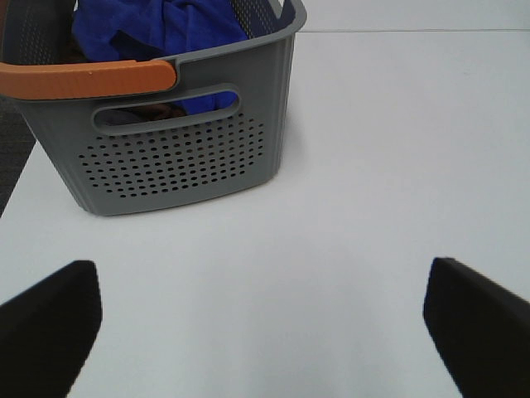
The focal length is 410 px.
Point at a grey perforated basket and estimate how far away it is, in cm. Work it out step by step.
Pixel: (180, 161)
Opposite edges: (62, 178), (290, 71)
Span in pixels = sqrt((290 - 62)**2 + (178 - 71)**2) = 252 px
Actual span ~ 23.5 cm
Depth = focal length * actual span / span in pixels = 410 * 23.5 / 252 = 38.2 cm
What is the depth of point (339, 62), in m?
0.639
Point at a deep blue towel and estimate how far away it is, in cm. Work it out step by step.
Pixel: (209, 26)
Opposite edges: (73, 30), (242, 30)
Span in pixels = 242 - 73 = 169 px
Actual span ~ 21.3 cm
Depth = focal length * actual span / span in pixels = 410 * 21.3 / 169 = 51.7 cm
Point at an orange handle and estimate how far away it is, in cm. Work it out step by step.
Pixel: (120, 78)
Opposite edges: (87, 63), (88, 97)
Span in pixels = sqrt((88 - 87)**2 + (97 - 63)**2) = 34 px
Actual span ~ 2.4 cm
Depth = focal length * actual span / span in pixels = 410 * 2.4 / 34 = 28.9 cm
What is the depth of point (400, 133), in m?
0.530
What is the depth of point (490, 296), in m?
0.094
